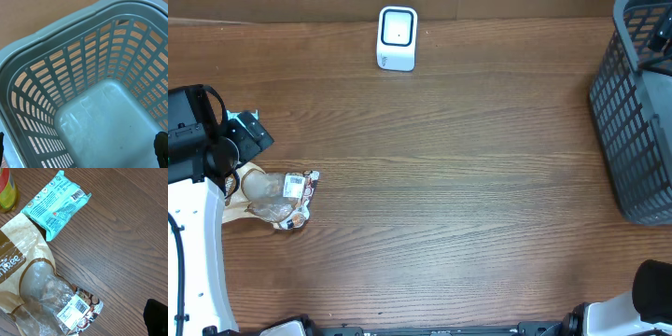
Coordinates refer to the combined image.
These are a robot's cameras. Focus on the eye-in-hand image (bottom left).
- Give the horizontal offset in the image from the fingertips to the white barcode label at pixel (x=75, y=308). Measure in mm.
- For the white barcode label at pixel (x=75, y=308): 12 mm to the right.
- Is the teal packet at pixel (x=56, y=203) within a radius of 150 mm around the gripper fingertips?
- no
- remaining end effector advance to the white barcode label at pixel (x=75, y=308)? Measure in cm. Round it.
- Approximately 12 cm.
